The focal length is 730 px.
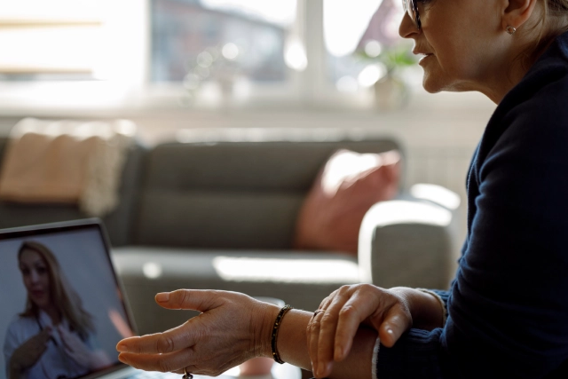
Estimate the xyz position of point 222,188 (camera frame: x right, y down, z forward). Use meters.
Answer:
(-0.24, 0.00, 2.83)

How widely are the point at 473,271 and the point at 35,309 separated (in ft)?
2.39

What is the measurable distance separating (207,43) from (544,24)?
2.88 m

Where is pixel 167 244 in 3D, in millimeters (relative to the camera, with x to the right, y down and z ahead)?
(-436, 205, 2774)

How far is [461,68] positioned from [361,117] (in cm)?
237

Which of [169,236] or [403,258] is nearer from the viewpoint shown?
[403,258]

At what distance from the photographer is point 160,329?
7.27 ft

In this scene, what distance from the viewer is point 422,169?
321cm

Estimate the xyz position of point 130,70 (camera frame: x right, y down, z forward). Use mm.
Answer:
(-783, -607, 3757)

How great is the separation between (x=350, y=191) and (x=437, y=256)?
0.55m

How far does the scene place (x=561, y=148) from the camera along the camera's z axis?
2.30 ft

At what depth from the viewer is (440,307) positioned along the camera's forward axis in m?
1.04

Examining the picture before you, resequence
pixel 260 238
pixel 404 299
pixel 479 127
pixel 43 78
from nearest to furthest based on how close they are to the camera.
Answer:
pixel 404 299, pixel 260 238, pixel 479 127, pixel 43 78

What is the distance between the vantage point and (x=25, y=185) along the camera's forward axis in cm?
291

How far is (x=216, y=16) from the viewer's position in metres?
3.65

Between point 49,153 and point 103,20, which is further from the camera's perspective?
point 103,20

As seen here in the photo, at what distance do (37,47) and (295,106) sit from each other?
1.35 m

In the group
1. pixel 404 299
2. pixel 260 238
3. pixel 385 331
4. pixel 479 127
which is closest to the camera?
pixel 385 331

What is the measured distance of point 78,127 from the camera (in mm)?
3136

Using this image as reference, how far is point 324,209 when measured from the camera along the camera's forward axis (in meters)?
2.50

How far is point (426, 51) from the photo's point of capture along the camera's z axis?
1.07 m

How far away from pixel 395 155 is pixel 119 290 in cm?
142
